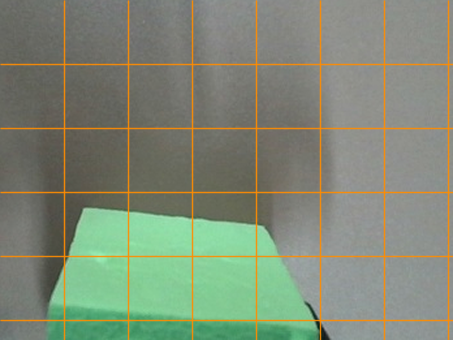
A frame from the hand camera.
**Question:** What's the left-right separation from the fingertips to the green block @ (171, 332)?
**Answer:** 1.1 cm right

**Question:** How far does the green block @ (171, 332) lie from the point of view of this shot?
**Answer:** 11.1 cm

